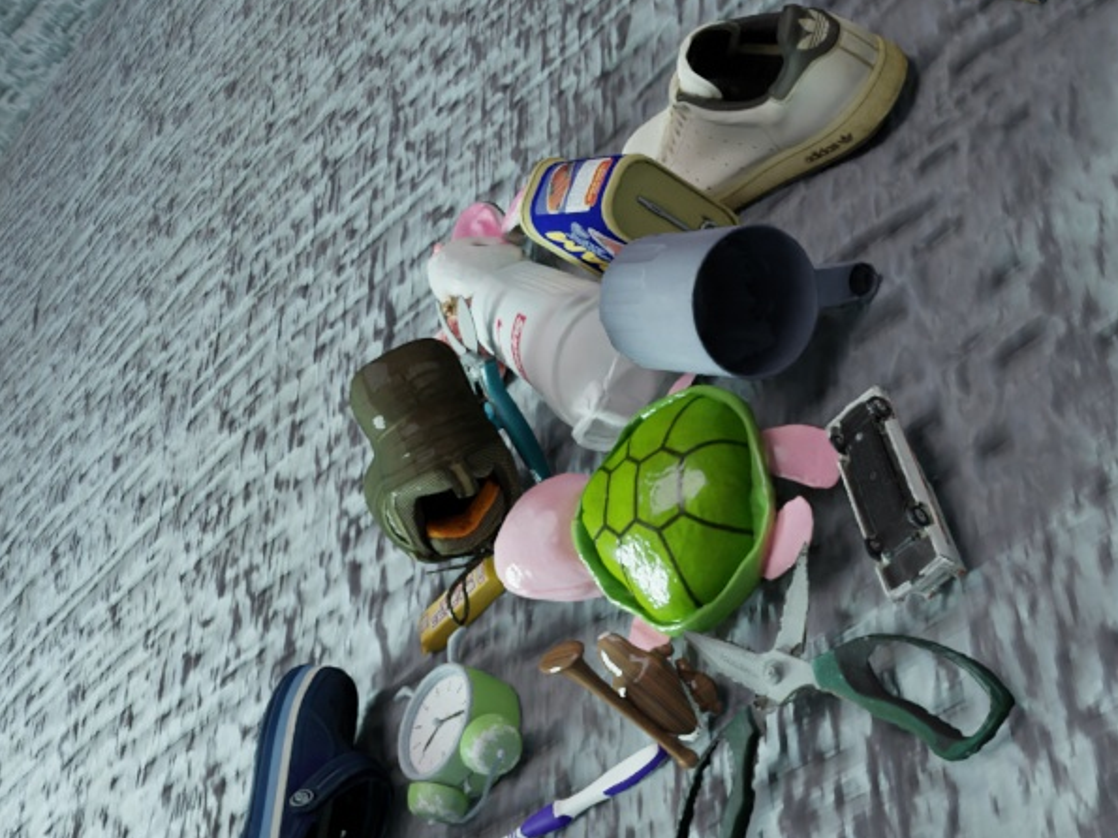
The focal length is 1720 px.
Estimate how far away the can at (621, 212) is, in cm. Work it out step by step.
Edges: (512, 226), (734, 213)
Real size across the line of sight ≈ 14.1 cm
Size in the image = √((734 − 512)² + (226 − 213)²) = 222 px
Depth = focal length × real size / size in the image = 1720 × 14.1 / 222 = 109.2 cm
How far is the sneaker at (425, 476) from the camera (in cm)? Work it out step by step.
Edges: (372, 359), (484, 561)
Real size across the line of sight ≈ 14.8 cm
Size in the image = √((484 − 372)² + (561 − 359)²) = 231 px
Depth = focal length × real size / size in the image = 1720 × 14.8 / 231 = 110.2 cm
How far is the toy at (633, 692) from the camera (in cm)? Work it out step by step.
Edges: (545, 652), (700, 759)
Real size across the line of sight ≈ 10.0 cm
Size in the image = √((700 − 545)² + (759 − 652)²) = 188 px
Depth = focal length × real size / size in the image = 1720 × 10.0 / 188 = 91.5 cm
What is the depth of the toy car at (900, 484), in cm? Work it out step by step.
Edges: (847, 405), (932, 593)
Real size across the line of sight ≈ 10.2 cm
Size in the image = √((932 − 847)² + (593 − 405)²) = 206 px
Depth = focal length × real size / size in the image = 1720 × 10.2 / 206 = 85.2 cm
